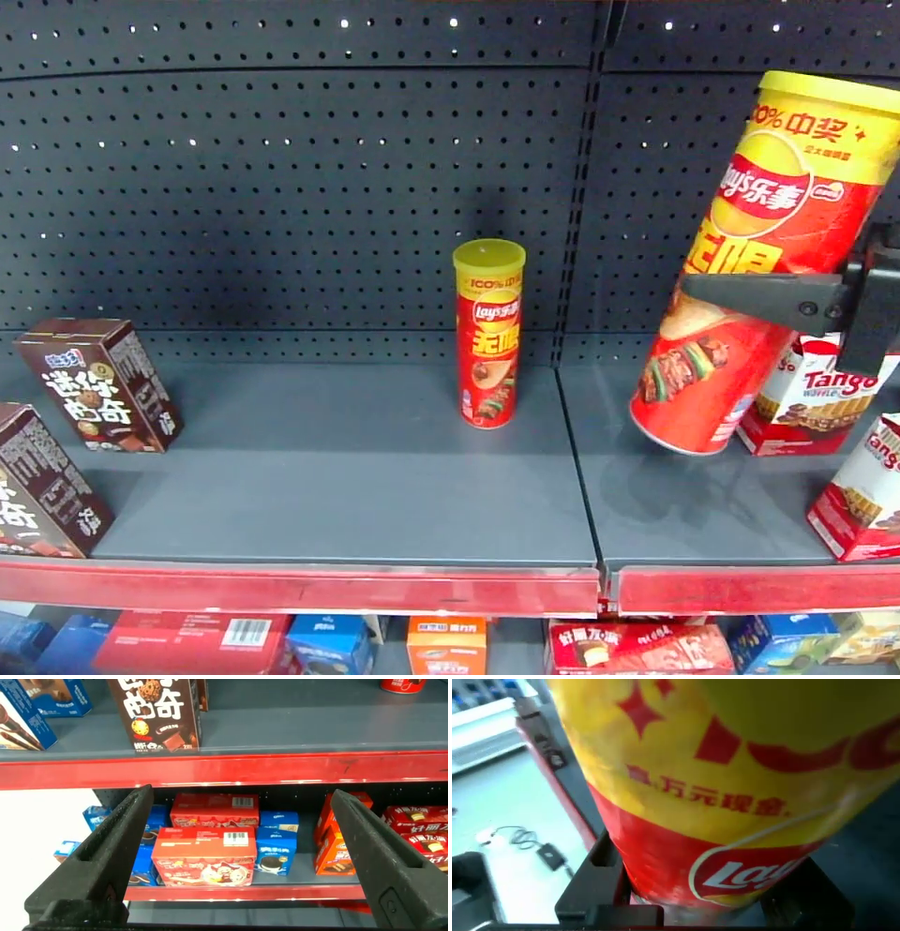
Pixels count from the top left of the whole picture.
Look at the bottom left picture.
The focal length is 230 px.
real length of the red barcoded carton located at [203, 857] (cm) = 22.6
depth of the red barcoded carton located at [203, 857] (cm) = 50.1
